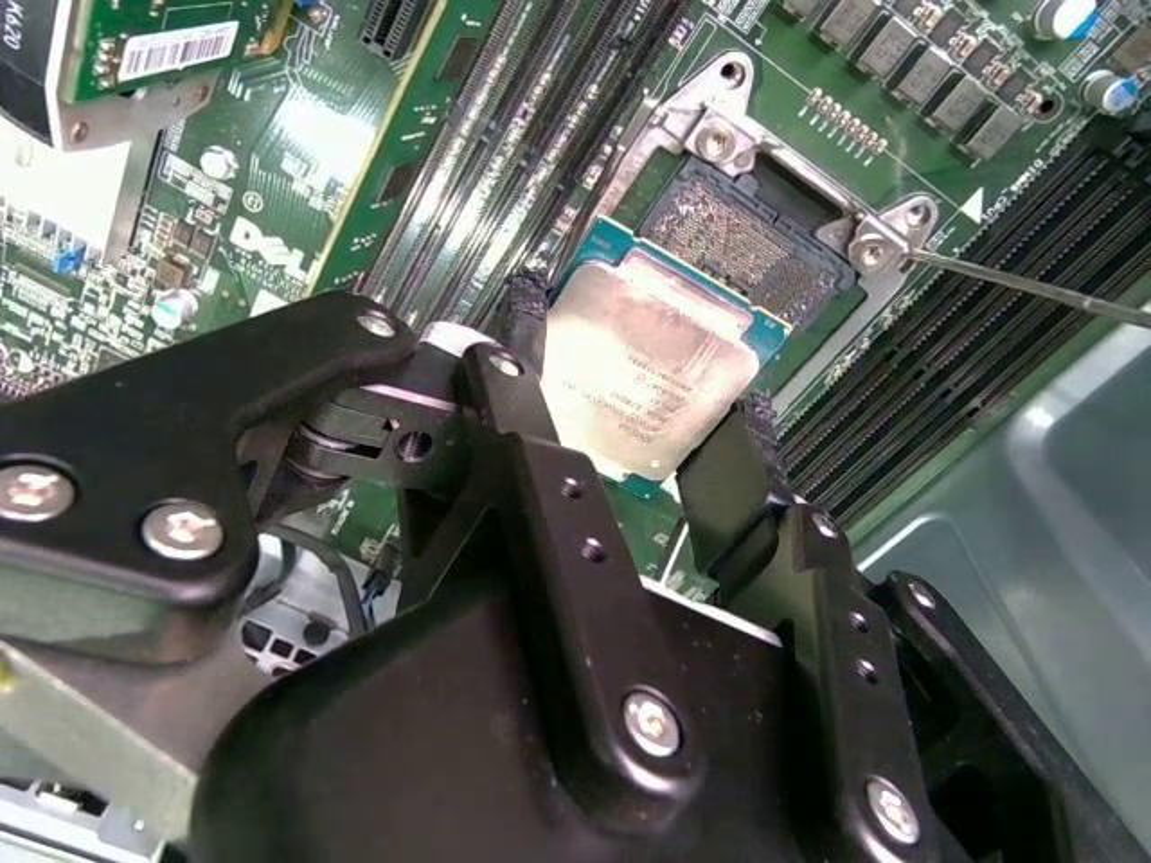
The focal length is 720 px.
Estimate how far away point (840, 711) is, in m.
0.076
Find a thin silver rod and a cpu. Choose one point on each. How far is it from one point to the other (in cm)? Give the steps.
Thin silver rod: at (1027, 284), depth ≈ 13.5 cm
Cpu: at (655, 351), depth ≈ 14.0 cm
Offset across the image ≈ 7.2 cm
Depth offset = 14.0 - 13.5 = 0.5 cm
Total distance = sqrt(offset across the image^2 + depth offset^2) = sqrt(7.2^2 + 0.5^2) = 7.2 cm
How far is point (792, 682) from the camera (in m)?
0.086
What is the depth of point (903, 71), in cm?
15.0
